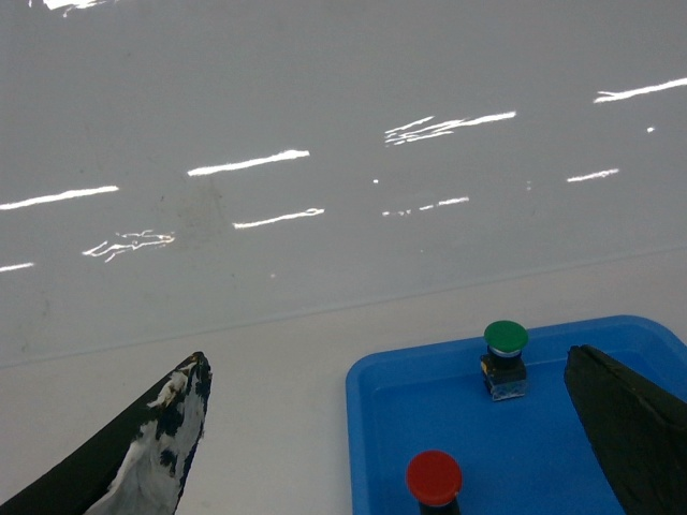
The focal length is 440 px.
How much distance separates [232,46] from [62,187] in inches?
11.48

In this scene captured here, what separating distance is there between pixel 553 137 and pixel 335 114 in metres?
0.29

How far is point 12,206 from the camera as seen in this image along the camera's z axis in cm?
57.0

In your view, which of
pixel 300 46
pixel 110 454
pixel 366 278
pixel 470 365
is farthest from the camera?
pixel 366 278

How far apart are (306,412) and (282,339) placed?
131 mm

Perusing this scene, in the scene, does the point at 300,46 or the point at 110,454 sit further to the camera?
the point at 300,46

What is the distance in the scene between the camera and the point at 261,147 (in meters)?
0.56

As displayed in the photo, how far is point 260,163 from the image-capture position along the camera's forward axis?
0.56 metres

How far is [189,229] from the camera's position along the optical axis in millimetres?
584

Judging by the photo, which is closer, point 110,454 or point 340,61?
point 110,454

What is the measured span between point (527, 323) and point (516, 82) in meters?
0.30

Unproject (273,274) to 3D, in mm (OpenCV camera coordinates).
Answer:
(-113, 10, 598)

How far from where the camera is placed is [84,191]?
0.57 meters

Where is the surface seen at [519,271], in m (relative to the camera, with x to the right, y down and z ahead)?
(0.228, 0.007, 0.598)

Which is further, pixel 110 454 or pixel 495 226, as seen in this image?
pixel 495 226

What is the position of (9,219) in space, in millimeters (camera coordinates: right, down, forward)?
(-464, -64, 574)

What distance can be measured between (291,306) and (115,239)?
256 millimetres

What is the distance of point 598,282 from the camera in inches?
21.72

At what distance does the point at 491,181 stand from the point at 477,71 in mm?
140

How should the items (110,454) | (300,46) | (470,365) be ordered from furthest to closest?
(300,46), (470,365), (110,454)

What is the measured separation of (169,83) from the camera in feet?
1.75

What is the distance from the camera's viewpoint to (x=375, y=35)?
1.715ft

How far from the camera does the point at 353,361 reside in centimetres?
50.5
